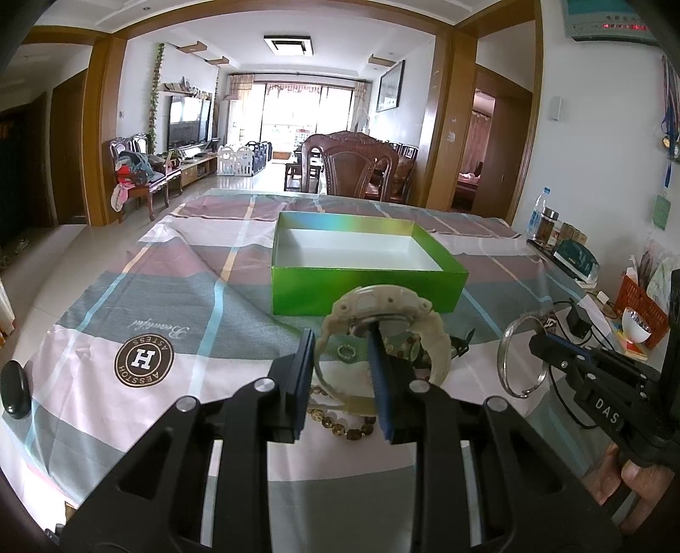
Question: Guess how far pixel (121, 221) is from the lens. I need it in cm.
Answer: approximately 222.4 centimetres

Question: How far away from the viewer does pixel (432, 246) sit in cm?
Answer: approximately 45.2 centimetres

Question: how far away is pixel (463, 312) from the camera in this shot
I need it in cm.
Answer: approximately 38.7 centimetres

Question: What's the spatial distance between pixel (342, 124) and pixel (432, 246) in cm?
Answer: approximately 579.2 centimetres

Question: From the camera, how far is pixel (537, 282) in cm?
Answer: approximately 52.6 centimetres

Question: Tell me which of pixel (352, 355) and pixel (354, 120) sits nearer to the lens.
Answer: pixel (352, 355)

